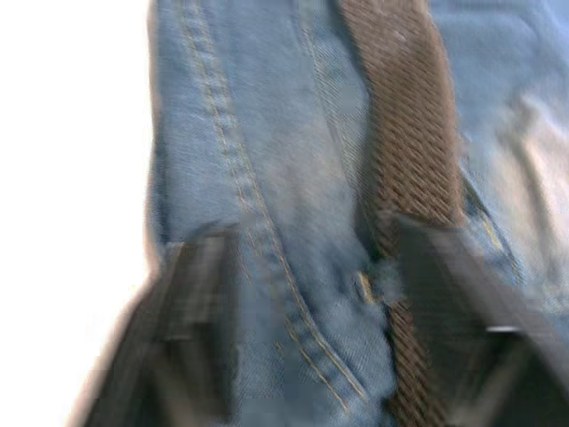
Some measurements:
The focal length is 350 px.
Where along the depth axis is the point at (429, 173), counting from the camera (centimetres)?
Its depth is about 13.9 centimetres.

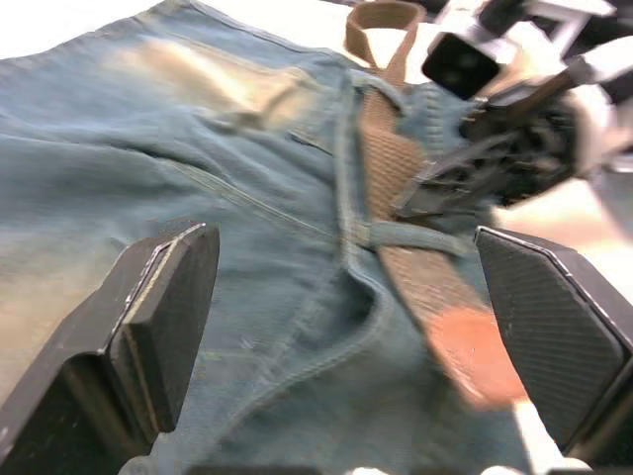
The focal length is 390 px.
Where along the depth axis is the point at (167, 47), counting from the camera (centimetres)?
Its depth is about 38.7 centimetres.

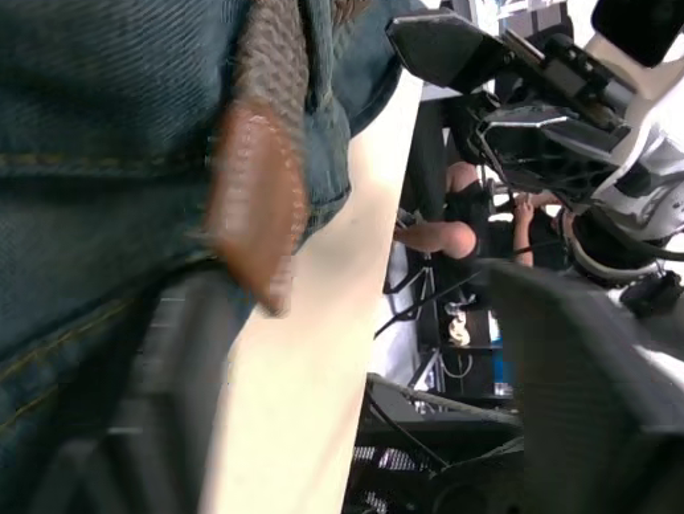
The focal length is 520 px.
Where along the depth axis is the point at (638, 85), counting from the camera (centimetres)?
Its depth is about 22.6 centimetres.

